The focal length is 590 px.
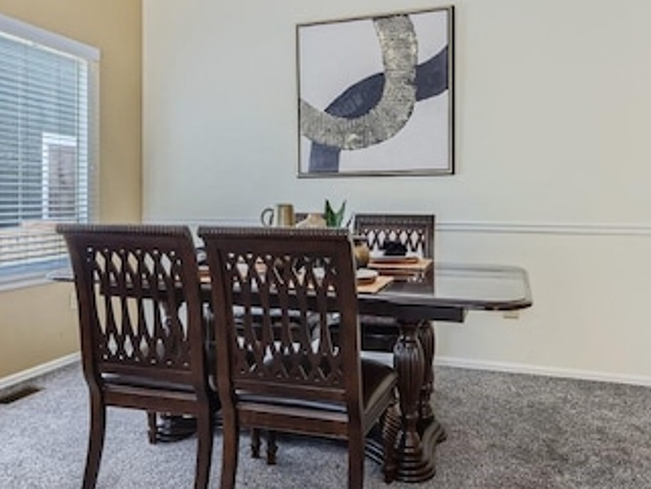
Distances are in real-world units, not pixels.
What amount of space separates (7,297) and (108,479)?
1.50m

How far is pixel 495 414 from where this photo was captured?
2.86 m

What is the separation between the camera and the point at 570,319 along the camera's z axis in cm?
346

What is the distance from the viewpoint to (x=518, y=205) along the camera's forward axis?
11.4ft

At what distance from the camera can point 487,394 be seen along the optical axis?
314 centimetres

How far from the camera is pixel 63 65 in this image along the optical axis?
3.56m

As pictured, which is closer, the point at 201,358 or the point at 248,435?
the point at 201,358

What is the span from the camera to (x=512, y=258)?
3509 mm

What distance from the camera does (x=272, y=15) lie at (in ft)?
12.6

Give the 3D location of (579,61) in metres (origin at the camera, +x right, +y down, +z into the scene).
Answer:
(1.42, -1.03, 3.31)

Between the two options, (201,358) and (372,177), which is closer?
(201,358)

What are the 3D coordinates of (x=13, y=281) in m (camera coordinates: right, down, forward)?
(-1.72, 0.19, 3.22)

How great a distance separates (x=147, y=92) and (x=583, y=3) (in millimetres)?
2909

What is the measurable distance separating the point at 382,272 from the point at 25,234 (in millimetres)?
2218

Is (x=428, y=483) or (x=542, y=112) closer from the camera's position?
(x=428, y=483)

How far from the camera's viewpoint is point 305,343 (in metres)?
1.74

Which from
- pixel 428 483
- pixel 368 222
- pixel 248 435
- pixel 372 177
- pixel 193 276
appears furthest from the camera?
pixel 372 177

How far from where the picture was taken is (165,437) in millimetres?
2521

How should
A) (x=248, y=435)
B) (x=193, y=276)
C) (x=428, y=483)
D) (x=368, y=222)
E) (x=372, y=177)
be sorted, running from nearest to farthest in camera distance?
(x=193, y=276)
(x=428, y=483)
(x=248, y=435)
(x=368, y=222)
(x=372, y=177)

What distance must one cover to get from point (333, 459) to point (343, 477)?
15 centimetres

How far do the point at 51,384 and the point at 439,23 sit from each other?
3.01 m

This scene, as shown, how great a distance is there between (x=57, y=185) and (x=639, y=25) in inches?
137

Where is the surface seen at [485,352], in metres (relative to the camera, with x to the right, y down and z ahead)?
(0.94, 0.62, 3.62)
